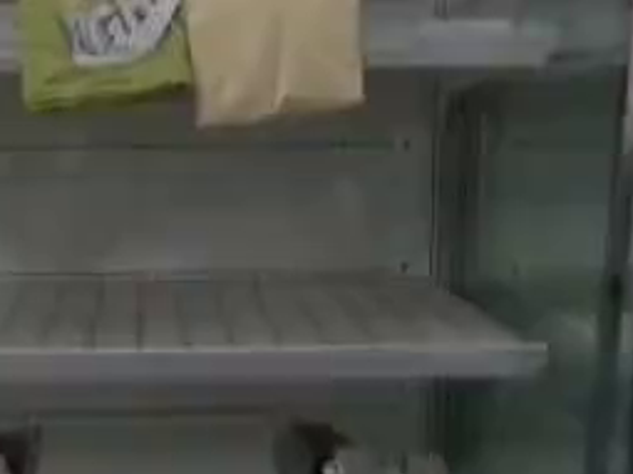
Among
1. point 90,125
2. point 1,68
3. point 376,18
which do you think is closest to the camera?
point 1,68

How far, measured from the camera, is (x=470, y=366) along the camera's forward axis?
1016 millimetres

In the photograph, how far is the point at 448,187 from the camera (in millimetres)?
1356

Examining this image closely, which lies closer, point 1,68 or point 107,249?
point 1,68

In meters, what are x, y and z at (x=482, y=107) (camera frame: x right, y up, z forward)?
(0.237, 0.190, 1.309)

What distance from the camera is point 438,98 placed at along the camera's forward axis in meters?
1.344

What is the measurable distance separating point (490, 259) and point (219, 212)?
16.33 inches

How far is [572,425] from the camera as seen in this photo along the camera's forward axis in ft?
3.367

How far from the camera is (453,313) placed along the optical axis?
1162 millimetres

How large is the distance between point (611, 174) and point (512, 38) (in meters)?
0.199

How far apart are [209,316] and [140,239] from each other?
275 millimetres

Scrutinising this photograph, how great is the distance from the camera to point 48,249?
4.157 feet

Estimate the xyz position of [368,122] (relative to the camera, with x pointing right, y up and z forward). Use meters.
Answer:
(0.073, 0.177, 1.337)

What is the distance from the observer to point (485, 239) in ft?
4.337

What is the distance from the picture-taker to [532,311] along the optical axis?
3.712 ft

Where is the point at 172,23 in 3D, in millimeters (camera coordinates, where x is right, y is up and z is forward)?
(-160, 235, 904)

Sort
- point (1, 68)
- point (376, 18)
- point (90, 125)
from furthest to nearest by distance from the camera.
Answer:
1. point (90, 125)
2. point (376, 18)
3. point (1, 68)

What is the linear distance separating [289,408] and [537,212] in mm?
496

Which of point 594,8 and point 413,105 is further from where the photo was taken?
point 413,105

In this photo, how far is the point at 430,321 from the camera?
1113 mm

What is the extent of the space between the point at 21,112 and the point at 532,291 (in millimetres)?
780

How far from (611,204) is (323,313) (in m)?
0.373

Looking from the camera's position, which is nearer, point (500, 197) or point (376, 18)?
point (376, 18)
